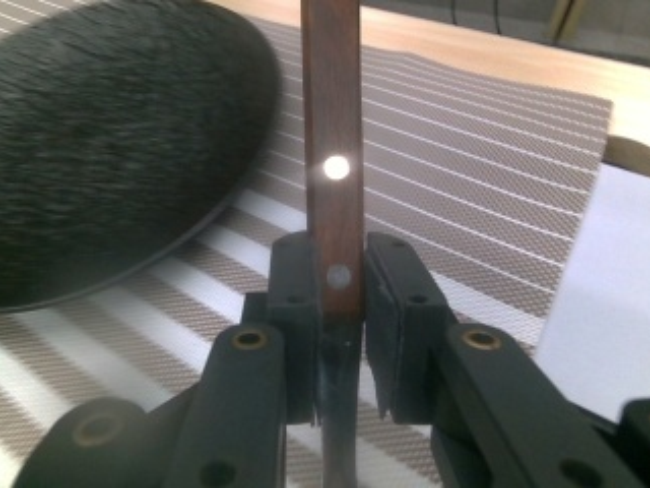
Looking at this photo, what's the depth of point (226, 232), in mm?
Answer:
191 mm
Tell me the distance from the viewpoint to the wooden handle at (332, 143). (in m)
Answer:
0.091 m
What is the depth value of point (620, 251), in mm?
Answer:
174 mm
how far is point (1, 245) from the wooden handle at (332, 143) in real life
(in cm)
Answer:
17.1 cm
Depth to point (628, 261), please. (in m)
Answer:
0.172 m
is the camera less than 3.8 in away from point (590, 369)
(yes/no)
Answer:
no
